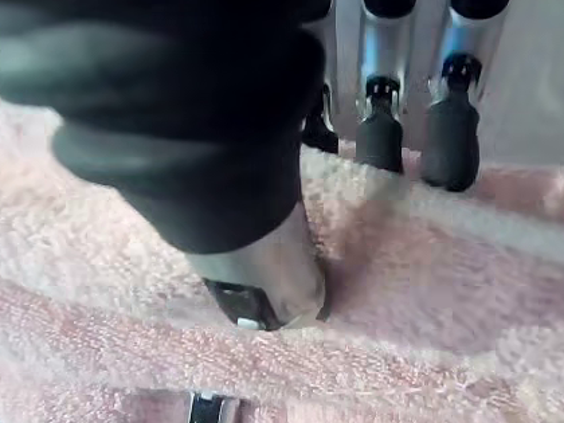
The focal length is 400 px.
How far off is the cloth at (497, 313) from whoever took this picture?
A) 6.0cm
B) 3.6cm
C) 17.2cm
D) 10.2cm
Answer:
D
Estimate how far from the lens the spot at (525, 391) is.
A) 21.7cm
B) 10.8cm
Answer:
B
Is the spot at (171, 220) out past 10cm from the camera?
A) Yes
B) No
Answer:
B
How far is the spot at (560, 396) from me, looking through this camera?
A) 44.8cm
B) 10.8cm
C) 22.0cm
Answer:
B
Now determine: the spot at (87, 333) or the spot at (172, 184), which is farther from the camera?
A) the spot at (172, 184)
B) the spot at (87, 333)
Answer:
B
